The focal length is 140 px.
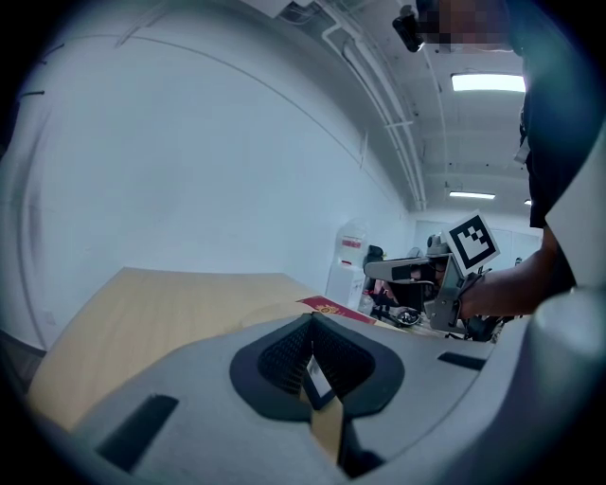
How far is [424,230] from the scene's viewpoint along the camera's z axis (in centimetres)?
378.5

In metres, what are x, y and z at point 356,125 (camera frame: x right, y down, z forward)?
(0.675, -1.571, 1.544)

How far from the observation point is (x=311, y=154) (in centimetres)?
112.0

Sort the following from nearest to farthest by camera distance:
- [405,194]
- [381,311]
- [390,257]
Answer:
[381,311]
[390,257]
[405,194]

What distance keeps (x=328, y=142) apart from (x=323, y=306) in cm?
142.9

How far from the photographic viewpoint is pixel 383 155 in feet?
7.245

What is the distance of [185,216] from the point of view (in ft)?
2.000

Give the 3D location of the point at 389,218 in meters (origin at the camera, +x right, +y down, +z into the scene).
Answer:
(1.675, -0.482, 2.613)

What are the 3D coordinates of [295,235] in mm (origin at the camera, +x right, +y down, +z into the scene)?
(-81, -55, 1132)

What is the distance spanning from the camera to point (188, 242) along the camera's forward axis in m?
0.640

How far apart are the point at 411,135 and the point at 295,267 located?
2331 mm

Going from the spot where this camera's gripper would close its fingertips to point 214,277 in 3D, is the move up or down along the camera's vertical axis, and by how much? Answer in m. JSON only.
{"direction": "down", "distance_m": 0.137}

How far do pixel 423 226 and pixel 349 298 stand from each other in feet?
14.008

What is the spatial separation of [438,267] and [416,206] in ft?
16.192

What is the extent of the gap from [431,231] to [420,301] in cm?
511.0

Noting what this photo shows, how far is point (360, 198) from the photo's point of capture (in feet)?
5.721

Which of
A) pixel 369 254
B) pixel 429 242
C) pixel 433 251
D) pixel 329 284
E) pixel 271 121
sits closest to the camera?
pixel 433 251

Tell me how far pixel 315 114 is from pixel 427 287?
156.1 centimetres

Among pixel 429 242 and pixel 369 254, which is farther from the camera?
pixel 369 254

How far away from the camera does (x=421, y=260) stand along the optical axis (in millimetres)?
172

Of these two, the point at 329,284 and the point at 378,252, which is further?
the point at 378,252

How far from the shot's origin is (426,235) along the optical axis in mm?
3738

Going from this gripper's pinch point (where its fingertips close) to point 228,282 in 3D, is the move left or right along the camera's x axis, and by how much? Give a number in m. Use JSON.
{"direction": "left", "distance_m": 0.406}

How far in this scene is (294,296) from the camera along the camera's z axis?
674mm

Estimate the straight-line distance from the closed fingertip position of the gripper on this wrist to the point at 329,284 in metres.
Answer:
1.447

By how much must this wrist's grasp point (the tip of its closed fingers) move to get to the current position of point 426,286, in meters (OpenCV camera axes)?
(0.184, 0.017, 0.073)

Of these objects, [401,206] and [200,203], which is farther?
[401,206]
